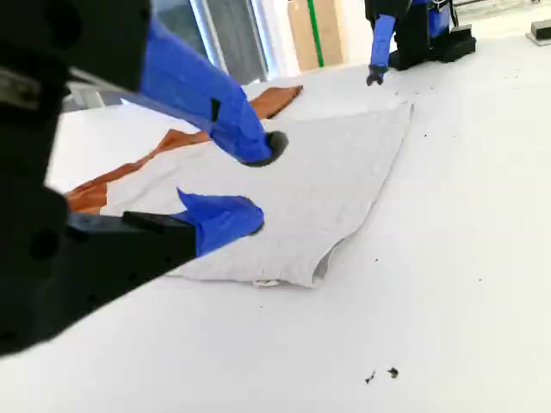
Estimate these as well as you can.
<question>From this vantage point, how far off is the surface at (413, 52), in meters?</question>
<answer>0.575 m</answer>
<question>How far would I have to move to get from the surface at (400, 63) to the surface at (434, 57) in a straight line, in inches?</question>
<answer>1.8 in</answer>
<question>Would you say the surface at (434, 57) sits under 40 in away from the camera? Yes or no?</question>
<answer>Yes</answer>
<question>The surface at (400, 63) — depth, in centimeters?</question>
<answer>58.2 cm</answer>
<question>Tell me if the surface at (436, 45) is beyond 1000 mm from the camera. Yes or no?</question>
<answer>No</answer>
